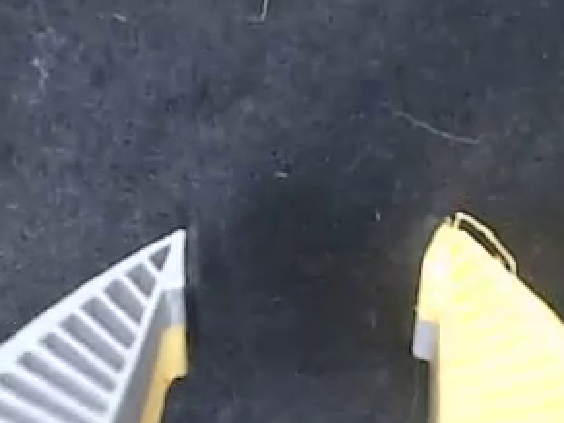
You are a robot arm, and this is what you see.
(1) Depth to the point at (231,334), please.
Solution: 144mm
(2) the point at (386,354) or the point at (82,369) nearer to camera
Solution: The point at (82,369)
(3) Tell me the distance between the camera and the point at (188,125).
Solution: 137mm
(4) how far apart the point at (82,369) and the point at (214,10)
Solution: 60mm
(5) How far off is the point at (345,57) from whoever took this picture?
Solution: 135mm
